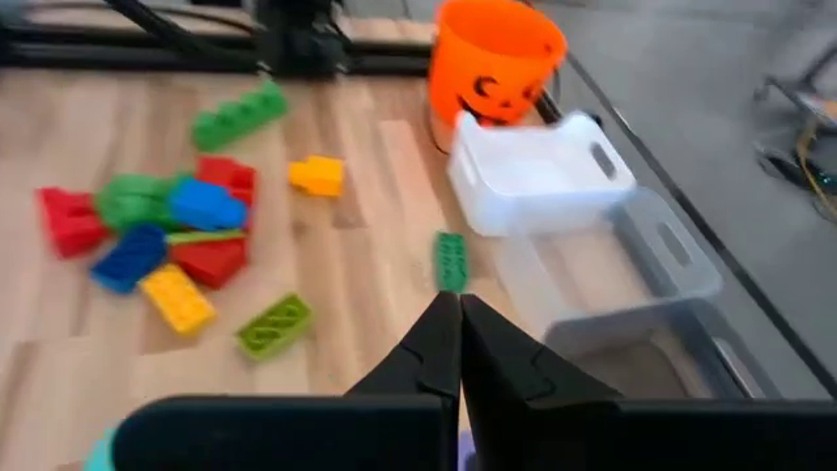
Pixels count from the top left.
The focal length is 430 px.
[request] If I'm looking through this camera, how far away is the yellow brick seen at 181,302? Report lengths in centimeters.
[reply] The distance from the camera to the yellow brick seen at 181,302 is 36.5 centimeters.
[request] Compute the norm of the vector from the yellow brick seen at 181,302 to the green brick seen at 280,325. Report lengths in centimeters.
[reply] In the real scene, the yellow brick seen at 181,302 and the green brick seen at 280,325 are separated by 8.7 centimeters, point to point.
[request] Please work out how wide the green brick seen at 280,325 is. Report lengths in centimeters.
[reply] Measured across, the green brick seen at 280,325 comes to 3.6 centimeters.
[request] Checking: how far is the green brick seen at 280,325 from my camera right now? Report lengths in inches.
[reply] The distance from the camera to the green brick seen at 280,325 is 14.7 inches.
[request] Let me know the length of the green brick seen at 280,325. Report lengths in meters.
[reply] The real-world length of the green brick seen at 280,325 comes to approximately 0.065 meters.
